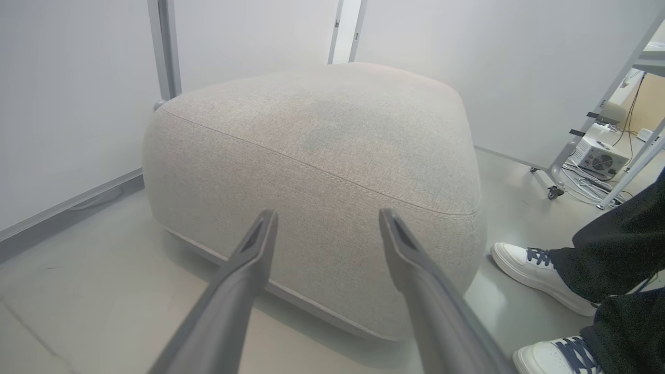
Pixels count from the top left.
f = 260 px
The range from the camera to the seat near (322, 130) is 358 millimeters.
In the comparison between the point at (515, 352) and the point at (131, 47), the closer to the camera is the point at (515, 352).
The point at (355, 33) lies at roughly 1380 millimeters from the camera.
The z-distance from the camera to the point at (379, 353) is 453 millimeters.
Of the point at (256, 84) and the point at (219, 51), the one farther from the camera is the point at (219, 51).
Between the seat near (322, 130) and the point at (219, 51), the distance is 649 millimeters.
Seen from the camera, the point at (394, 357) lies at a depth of 450 millimeters.
